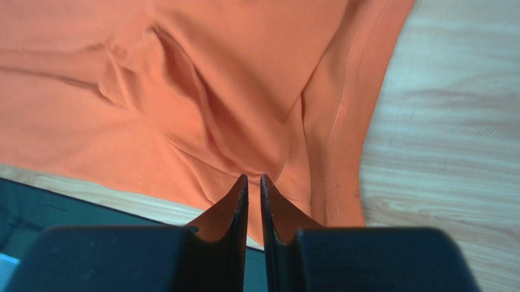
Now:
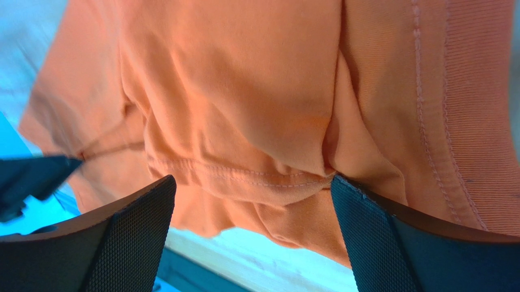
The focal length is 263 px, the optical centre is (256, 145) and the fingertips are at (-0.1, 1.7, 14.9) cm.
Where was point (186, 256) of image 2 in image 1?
[64, 194]
